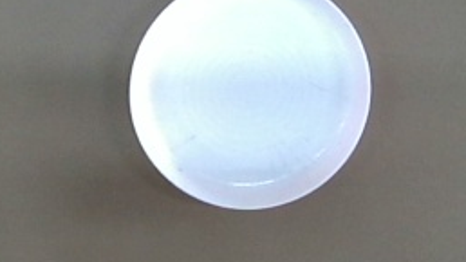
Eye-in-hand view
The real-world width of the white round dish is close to 18.5 cm.
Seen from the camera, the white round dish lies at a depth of 54.4 cm.
